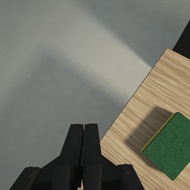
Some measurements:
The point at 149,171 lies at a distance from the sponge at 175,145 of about 7.4 cm.
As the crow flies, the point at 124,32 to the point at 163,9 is 35.9 cm.
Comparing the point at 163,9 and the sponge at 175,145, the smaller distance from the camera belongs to the sponge at 175,145.
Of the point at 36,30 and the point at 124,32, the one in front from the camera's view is the point at 124,32.
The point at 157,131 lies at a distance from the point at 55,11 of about 149.9 cm.
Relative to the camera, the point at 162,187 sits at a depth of 25.6 cm.
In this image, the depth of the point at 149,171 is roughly 26.6 cm.
